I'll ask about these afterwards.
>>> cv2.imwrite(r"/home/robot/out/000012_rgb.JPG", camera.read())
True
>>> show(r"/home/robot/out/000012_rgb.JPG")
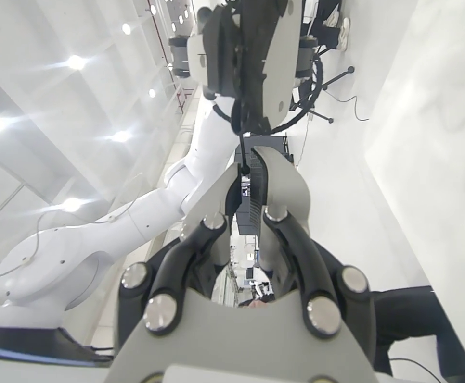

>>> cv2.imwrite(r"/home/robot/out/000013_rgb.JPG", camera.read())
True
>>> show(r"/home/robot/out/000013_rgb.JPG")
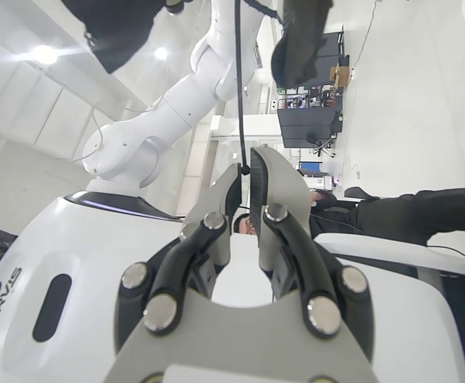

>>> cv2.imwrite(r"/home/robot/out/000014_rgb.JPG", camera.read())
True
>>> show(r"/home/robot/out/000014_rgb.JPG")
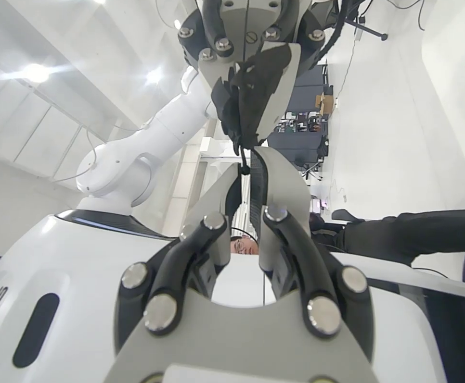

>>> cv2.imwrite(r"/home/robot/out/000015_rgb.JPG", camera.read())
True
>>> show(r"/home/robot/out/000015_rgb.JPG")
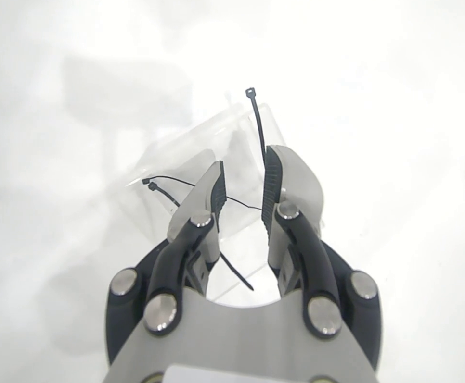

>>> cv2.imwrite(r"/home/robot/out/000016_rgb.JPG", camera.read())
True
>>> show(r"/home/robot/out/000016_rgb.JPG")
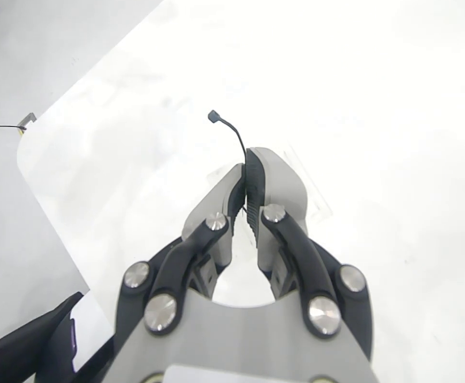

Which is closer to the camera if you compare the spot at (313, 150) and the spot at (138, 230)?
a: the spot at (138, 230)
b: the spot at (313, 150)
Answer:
b
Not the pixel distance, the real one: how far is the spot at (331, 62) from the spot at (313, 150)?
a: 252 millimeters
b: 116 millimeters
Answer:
b
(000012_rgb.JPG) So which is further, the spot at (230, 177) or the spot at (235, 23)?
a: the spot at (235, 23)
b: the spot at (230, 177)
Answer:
b
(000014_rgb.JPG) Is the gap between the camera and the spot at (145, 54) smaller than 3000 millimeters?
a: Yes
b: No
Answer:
b
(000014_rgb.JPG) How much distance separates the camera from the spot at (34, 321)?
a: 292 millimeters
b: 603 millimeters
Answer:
a
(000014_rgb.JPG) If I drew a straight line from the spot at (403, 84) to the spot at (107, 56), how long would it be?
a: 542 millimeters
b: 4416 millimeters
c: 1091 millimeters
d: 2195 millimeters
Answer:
b
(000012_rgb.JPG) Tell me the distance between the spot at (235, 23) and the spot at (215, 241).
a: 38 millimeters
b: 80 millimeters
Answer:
b
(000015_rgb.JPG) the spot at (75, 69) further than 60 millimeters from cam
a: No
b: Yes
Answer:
b
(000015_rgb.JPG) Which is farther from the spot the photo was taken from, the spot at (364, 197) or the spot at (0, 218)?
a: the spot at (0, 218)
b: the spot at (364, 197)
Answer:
b
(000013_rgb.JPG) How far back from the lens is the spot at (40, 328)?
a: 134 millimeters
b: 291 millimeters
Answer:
b
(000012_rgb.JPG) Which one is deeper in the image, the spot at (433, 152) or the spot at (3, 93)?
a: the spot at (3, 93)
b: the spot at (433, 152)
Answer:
a
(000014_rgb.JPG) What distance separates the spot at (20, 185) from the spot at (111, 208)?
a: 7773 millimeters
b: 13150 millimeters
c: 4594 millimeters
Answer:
c
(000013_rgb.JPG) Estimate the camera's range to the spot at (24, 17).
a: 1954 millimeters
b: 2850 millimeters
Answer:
b
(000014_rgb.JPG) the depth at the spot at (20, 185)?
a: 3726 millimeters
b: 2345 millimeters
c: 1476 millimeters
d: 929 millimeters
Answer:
a
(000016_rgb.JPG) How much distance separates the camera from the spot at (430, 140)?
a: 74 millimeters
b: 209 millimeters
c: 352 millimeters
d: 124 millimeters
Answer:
b
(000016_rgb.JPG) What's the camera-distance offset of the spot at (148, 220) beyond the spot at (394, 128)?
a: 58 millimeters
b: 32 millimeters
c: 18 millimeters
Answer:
a
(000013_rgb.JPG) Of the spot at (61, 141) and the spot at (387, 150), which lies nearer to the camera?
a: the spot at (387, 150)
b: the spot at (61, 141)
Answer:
a
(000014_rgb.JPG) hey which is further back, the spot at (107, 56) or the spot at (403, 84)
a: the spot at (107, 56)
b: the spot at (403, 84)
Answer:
a
